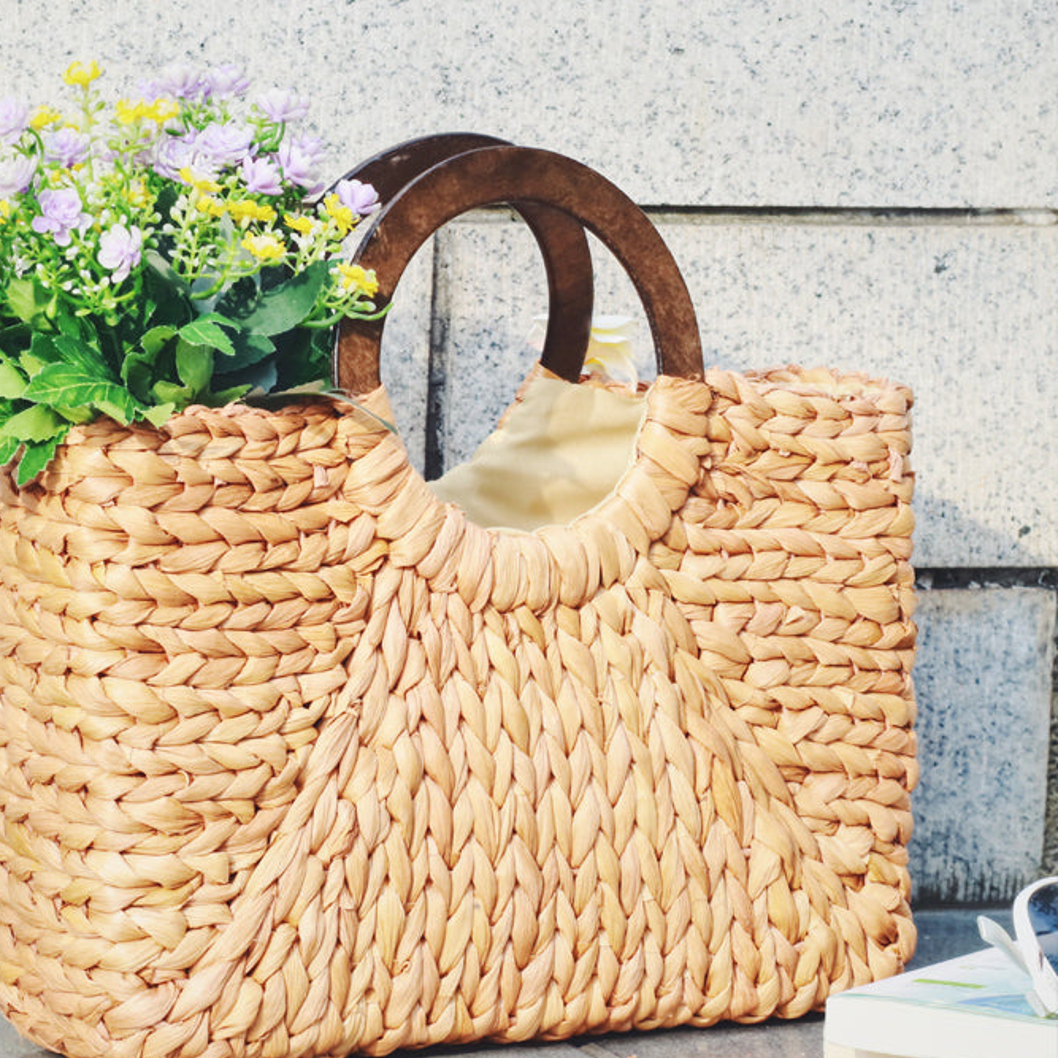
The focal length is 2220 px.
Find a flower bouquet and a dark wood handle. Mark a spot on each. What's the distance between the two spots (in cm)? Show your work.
Flower bouquet: pixel (105, 267), depth ~ 75.3 cm
Dark wood handle: pixel (544, 205), depth ~ 85.8 cm
Gap across the image ~ 15.9 cm
Depth gap = 85.8 - 75.3 = 10.5 cm
Straight-line distance = sqrt(gap across the image**2 + depth gap**2) = sqrt(15.9**2 + 10.5**2) = 19.1 cm
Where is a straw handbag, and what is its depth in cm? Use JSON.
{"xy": [454, 695], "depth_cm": 82.6}
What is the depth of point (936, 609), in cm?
109.6
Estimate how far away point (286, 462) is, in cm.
79.2
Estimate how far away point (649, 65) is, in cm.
105.5
